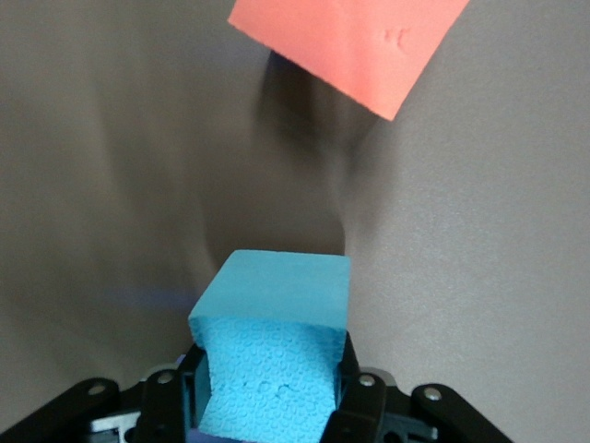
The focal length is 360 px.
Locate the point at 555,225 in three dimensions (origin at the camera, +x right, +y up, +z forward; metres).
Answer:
(0.122, 0.000, 0.167)

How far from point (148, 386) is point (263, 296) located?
4.8cm

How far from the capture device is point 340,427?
3.40 inches

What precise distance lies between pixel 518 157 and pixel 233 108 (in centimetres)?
13.4

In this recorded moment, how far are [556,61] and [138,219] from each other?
0.21m

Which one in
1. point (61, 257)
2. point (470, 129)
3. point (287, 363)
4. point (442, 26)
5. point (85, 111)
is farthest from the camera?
point (61, 257)

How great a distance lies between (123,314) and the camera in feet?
0.73

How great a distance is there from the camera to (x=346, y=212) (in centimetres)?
18.1

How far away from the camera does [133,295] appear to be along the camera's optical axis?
0.22 meters

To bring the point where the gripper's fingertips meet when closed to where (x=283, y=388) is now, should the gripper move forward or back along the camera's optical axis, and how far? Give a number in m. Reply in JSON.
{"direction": "back", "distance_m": 0.031}

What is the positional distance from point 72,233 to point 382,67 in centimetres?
19.7

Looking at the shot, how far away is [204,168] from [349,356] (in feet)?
0.38

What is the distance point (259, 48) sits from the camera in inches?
6.37

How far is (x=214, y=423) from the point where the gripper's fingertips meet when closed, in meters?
0.04

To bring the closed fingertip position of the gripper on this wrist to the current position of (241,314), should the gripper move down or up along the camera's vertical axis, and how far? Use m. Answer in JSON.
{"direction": "up", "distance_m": 0.031}

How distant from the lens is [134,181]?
19.2cm

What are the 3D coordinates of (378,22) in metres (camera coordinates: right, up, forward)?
(0.023, 0.057, 0.100)

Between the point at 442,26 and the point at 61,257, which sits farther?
the point at 61,257

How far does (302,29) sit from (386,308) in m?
0.14

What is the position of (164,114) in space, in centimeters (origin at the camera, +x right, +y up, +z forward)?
(-6.7, 5.5, 17.8)

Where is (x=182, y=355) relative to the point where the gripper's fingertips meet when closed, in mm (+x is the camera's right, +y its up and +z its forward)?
(-63, -20, 60)

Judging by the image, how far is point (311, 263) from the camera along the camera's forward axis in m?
0.17

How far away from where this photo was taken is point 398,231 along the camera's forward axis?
179mm

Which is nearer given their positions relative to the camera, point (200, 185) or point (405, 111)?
point (405, 111)

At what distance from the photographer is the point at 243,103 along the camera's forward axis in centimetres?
17.1

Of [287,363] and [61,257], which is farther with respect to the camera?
[61,257]

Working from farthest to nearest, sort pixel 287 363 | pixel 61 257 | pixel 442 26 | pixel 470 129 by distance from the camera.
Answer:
pixel 61 257
pixel 470 129
pixel 287 363
pixel 442 26
